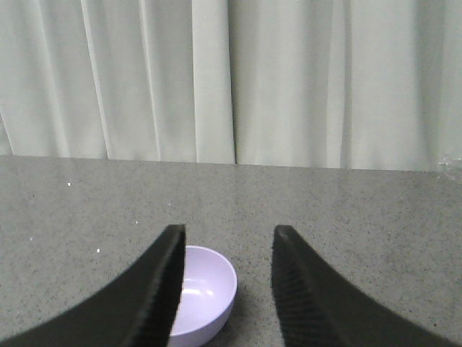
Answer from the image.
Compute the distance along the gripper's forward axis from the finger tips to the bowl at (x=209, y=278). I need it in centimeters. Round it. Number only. 26
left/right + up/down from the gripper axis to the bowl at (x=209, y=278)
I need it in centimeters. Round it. left: 2, then down: 22
